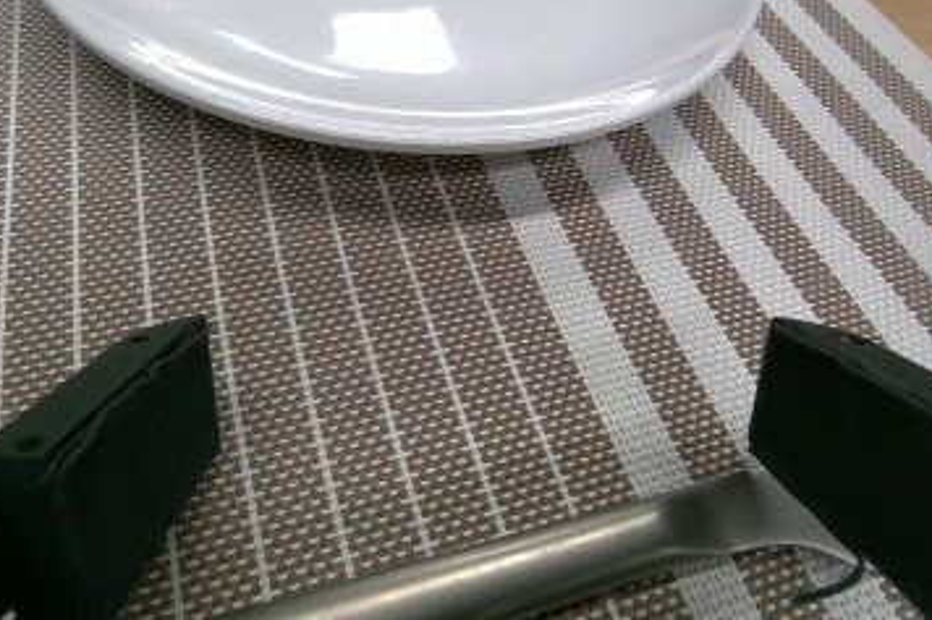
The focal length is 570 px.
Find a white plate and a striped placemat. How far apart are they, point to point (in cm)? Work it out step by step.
White plate: pixel (396, 71), depth ≈ 14.3 cm
Striped placemat: pixel (490, 315), depth ≈ 11.4 cm
Offset in the image plane ≈ 6.4 cm
Depth offset = 14.3 − 11.4 = 2.9 cm
Straight-line distance = √(offset in the image plane² + depth offset²) = √(6.4² + 2.9²) = 7.0 cm
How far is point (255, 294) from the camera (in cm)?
11.2
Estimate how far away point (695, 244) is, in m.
0.13
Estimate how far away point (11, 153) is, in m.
0.12
